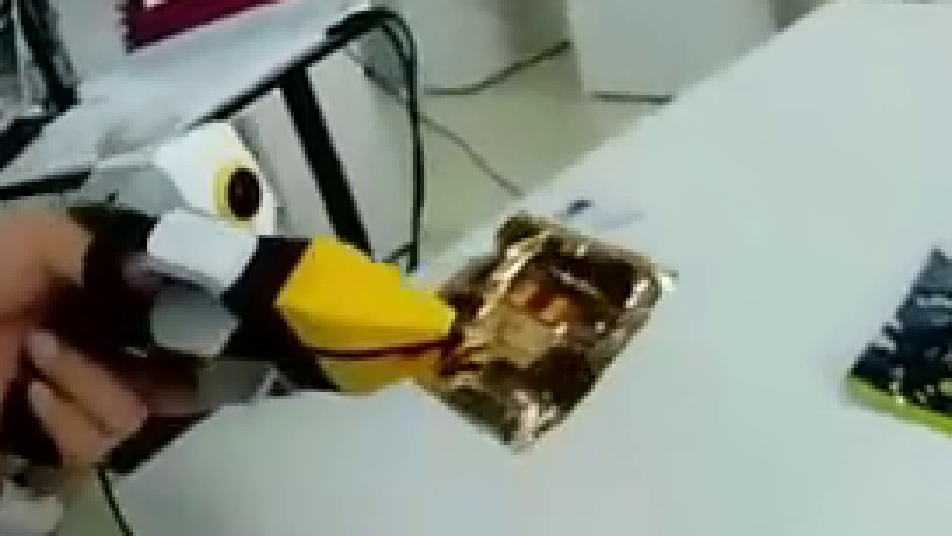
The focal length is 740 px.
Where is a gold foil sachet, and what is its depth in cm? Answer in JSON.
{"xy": [558, 299], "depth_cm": 19.6}
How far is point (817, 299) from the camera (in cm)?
38.9
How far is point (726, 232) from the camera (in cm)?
47.3
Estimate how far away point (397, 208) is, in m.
2.19
